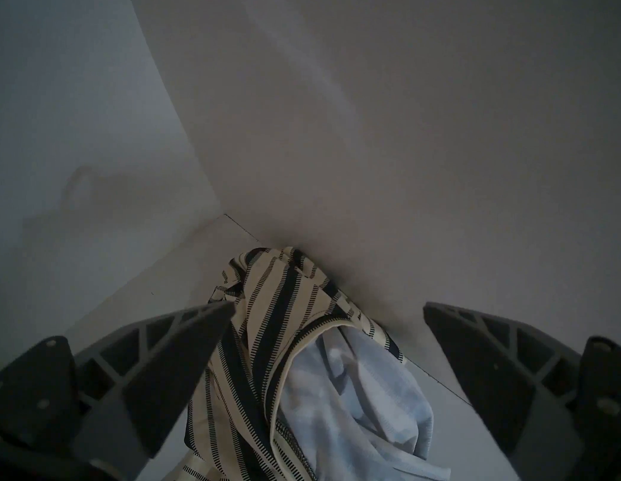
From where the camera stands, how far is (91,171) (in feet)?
1.05

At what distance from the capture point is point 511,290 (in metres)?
0.14

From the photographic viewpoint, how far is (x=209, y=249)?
45.5 cm

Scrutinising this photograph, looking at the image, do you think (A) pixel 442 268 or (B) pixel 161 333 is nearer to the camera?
(B) pixel 161 333

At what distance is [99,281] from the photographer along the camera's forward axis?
39.6cm

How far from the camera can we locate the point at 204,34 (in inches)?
7.90

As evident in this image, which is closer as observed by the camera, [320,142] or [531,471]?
[531,471]

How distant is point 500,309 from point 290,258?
21.5cm

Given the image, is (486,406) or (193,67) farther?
(193,67)

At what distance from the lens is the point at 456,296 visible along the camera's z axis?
18.4 centimetres

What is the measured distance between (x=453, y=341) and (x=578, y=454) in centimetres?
4.8

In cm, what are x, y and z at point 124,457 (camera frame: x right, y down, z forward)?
(-4.3, 5.0, 5.8)

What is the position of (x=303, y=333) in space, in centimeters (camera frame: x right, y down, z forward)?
(-0.6, 7.5, 23.3)

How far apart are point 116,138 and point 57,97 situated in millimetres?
81

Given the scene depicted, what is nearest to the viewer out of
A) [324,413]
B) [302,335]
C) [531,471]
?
[531,471]

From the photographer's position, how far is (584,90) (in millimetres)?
68

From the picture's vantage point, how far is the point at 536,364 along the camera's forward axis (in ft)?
0.21

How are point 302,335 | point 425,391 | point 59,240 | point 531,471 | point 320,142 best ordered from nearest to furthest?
1. point 531,471
2. point 320,142
3. point 302,335
4. point 425,391
5. point 59,240

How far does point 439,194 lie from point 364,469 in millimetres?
192

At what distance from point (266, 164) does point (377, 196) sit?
0.13 meters

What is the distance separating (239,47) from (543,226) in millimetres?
207

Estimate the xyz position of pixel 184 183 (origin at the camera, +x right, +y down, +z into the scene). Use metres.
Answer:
(-0.186, -0.082, 0.420)

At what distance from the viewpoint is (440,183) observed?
0.14 meters
